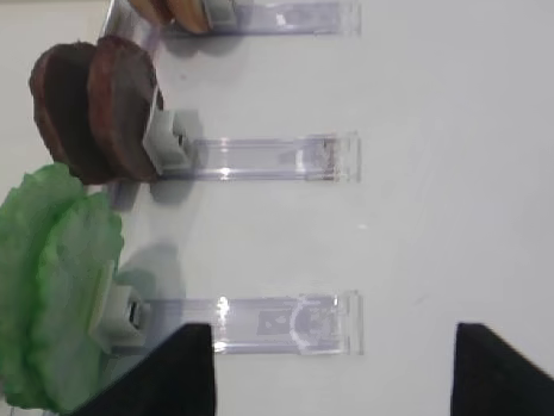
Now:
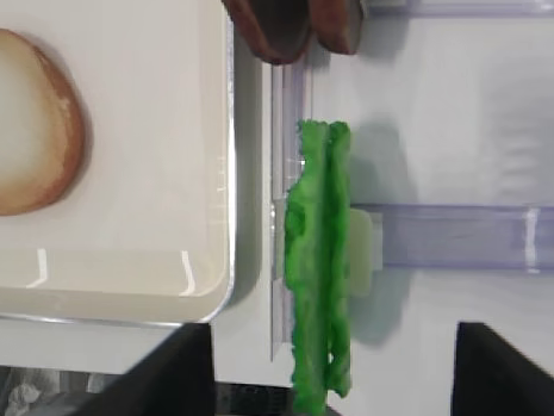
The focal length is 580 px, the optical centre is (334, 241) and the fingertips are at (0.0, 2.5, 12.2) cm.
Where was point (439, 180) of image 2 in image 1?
[206, 285]
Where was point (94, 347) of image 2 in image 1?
out of view
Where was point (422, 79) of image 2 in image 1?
[199, 216]
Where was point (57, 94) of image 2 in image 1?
out of view
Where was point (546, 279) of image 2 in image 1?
[288, 360]
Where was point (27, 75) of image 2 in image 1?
out of view
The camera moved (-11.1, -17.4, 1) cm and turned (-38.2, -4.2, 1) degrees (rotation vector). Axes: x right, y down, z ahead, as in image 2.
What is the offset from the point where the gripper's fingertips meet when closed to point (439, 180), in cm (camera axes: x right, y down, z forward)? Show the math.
Match in image 1: (206, 285)
Lens distortion: small
Without the rotation = (206, 285) rotated by (38.2, 4.2, -1) degrees = (228, -143)
Shift in y = -143 - 180 = -323 px
Pixels from centre = -143 - 241 = -384 px
Depth = (focal length × move down - pixels from centre × move ahead) / shift = (580 × (-17.4) - (-384) × 1) / (-323) = (-10092 - (-384)) / (-323) = -9708 / (-323) = 30.1 cm
Right of the camera = (x - centre x) × depth / focal length = (439 - 334) × 30.1 / 580 = 5.4 cm
Down from the camera = (y - centre y) × depth / focal length = (180 - 241) × 30.1 / 580 = -3.2 cm
Offset = (right, down, depth) - fingertips = (5.4, -3.2, 30.1) - (0.0, 2.5, 12.2) = (5.4, -5.7, 17.9) cm
Between the fingers? no
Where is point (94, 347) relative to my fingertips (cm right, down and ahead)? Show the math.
Match in image 1: out of view, so can't triangulate
Depth by eye ≈ 33.8 cm
Right of the camera = (x - centre x) × depth / focal length = (94 - 334) × 33.8 / 580 = -14.0 cm
Down from the camera = (y - centre y) × depth / focal length = (347 - 241) × 33.8 / 580 = 6.2 cm
Offset = (right, down, depth) - fingertips = (-14.0, 6.2, 33.8) - (0.0, 2.5, 12.2) = (-14.0, 3.7, 21.6) cm
Between the fingers? no
